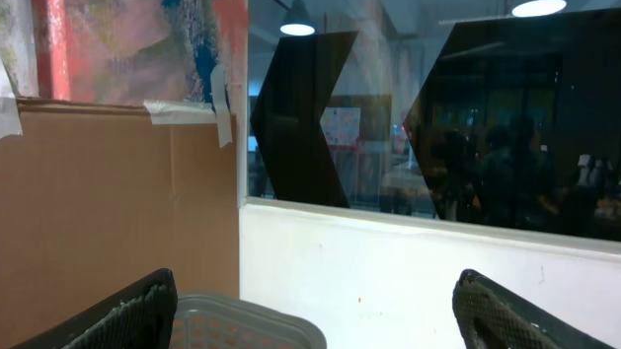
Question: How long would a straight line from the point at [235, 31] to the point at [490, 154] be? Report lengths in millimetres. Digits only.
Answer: 668

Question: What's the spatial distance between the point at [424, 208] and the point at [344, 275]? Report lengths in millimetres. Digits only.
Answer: 250

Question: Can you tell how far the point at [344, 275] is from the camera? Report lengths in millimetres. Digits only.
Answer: 782

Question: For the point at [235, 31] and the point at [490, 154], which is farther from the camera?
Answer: point at [235, 31]

